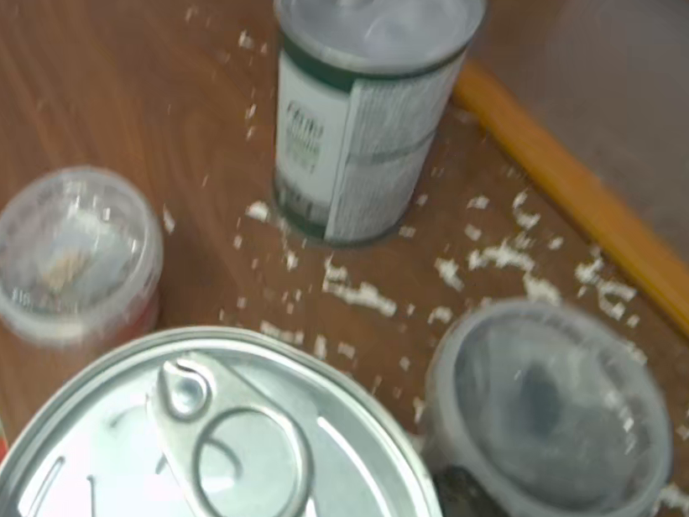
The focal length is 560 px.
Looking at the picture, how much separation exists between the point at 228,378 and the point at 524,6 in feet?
1.238

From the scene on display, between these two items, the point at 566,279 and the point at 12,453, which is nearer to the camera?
the point at 12,453

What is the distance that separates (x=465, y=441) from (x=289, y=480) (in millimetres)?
121

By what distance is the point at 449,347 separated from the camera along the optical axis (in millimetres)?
213

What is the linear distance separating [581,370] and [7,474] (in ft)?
0.620

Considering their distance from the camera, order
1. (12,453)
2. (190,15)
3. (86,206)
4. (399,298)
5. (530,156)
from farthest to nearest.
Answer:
(190,15) → (530,156) → (399,298) → (86,206) → (12,453)

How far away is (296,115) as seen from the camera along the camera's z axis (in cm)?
22.3

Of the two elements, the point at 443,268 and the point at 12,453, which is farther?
the point at 443,268

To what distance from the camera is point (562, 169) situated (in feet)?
1.026

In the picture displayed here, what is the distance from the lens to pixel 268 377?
9.6 centimetres

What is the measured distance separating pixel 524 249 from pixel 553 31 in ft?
0.514

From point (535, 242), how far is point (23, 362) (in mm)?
256

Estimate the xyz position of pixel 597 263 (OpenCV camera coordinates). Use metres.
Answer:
(0.116, 0.000, 0.315)

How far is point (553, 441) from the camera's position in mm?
210

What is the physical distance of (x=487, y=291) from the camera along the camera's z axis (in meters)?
0.299

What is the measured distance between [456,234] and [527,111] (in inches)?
3.60

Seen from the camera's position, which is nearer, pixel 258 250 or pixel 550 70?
pixel 258 250

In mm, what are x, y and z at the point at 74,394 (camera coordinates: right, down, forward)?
(-43, 20, 85)

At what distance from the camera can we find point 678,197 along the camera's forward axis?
338 millimetres

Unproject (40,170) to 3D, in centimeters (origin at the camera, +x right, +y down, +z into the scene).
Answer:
(-17.3, -4.6, 29.2)

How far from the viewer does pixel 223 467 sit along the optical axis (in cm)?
8.9

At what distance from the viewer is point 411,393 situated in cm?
27.2

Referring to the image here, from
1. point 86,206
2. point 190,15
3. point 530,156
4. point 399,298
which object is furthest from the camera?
point 190,15
